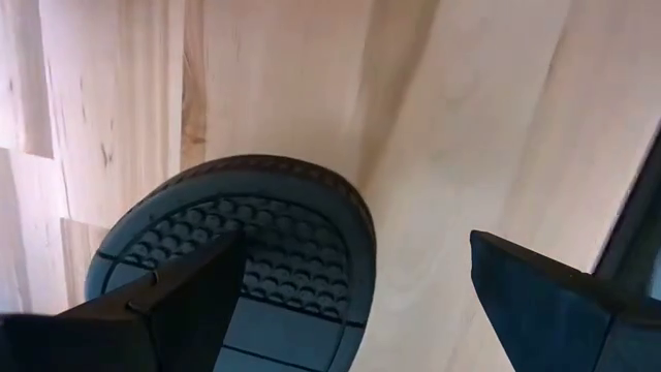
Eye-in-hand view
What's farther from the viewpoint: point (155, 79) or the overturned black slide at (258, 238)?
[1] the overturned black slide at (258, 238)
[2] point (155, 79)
2
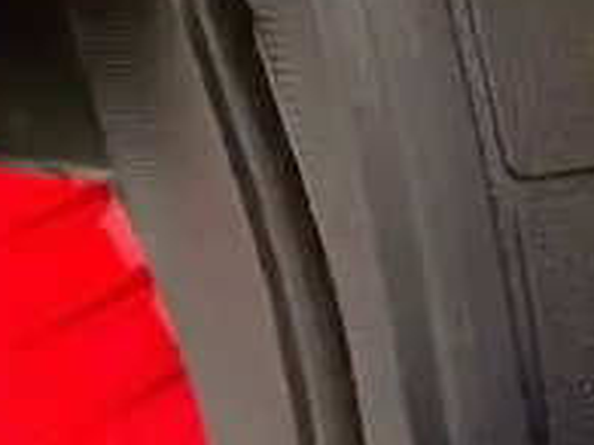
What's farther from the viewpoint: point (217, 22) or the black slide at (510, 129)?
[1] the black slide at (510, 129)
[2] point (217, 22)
2
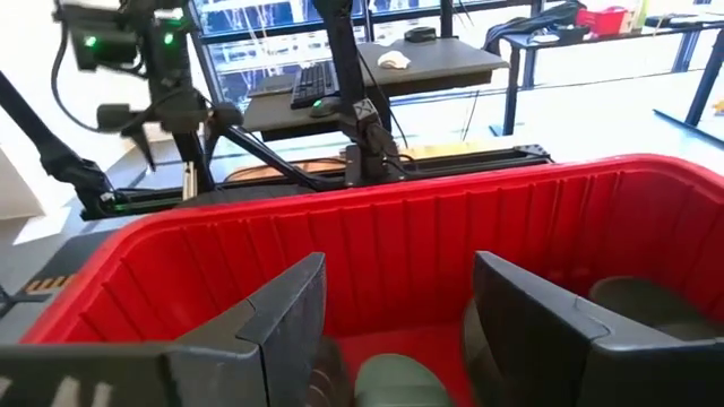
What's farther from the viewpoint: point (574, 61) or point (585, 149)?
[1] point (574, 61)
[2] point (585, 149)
1
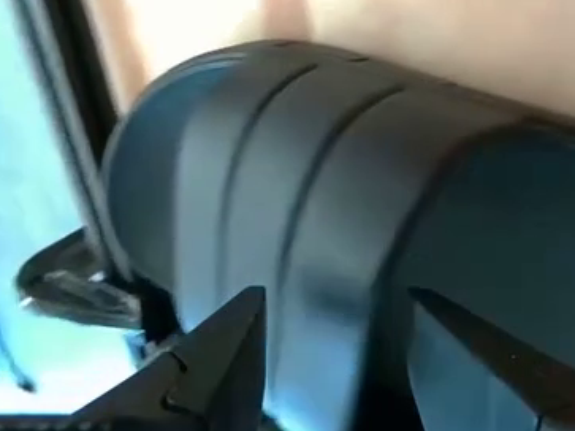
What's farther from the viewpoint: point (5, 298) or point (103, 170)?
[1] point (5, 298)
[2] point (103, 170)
1
